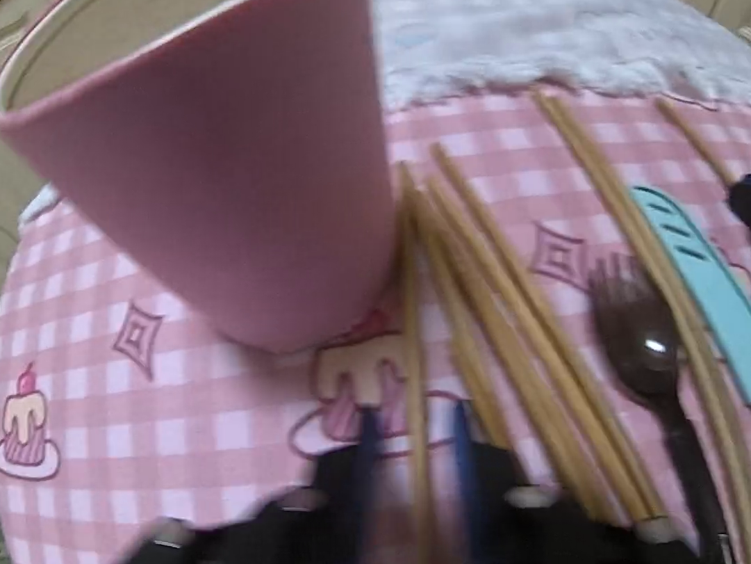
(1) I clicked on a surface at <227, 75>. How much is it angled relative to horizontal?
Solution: Approx. 89°.
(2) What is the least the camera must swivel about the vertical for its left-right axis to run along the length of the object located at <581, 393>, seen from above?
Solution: Approx. 65°.
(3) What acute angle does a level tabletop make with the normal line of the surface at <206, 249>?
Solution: Approx. 1°.
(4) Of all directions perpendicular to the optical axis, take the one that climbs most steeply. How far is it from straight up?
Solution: Approx. 65°.
